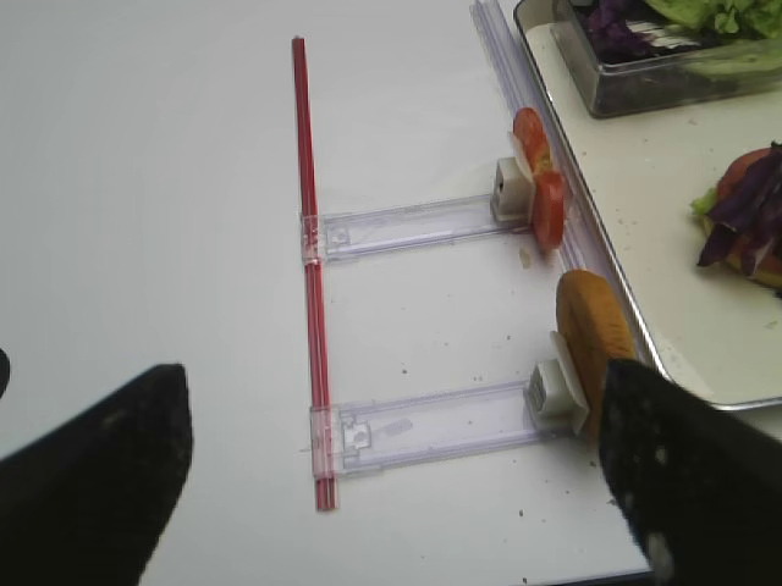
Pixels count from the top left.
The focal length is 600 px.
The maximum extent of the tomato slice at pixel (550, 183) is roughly 0.048 meters.
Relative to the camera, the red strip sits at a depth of 0.396 meters.
